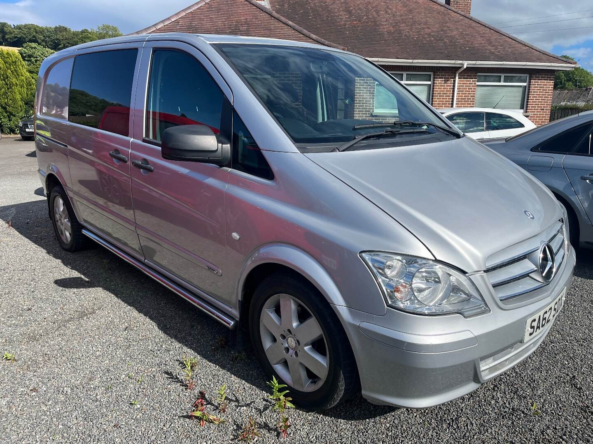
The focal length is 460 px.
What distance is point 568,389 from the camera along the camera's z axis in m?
2.61

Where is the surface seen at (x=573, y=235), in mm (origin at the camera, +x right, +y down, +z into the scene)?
(2638, 131, 4352)

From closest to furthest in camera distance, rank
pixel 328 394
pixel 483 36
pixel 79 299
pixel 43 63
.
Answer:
1. pixel 328 394
2. pixel 79 299
3. pixel 43 63
4. pixel 483 36

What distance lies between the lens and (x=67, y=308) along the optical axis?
145 inches

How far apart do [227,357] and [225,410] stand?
54 centimetres

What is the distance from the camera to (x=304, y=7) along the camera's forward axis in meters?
18.8

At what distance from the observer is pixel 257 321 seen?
258 centimetres

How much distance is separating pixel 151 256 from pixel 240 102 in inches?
57.9

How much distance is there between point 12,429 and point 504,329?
2.47 meters

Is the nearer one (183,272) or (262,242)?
(262,242)

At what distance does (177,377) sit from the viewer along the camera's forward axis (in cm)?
277

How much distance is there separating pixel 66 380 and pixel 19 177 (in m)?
9.07

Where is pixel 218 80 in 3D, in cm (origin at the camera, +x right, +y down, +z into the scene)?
(-46, -83, 267)

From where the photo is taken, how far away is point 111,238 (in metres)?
3.98

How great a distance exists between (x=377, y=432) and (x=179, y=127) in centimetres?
193

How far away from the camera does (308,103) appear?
2.72m

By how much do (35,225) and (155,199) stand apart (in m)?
3.97

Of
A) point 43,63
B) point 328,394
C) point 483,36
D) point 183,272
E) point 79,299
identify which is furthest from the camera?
point 483,36

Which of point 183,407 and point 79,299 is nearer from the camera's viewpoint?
point 183,407

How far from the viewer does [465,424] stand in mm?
2355

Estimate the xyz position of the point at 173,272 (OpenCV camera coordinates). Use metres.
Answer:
(-0.86, 0.35, 3.20)

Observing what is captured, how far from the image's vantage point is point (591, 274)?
4262 millimetres

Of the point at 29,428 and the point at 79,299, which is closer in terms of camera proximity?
the point at 29,428
